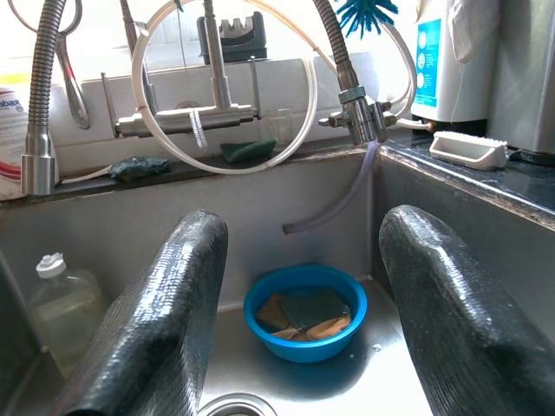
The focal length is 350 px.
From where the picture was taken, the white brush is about three hundred sixty-one millimetres away.
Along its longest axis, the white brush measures seventy-nine millimetres.
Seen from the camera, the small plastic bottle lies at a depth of four hundred seven millimetres.
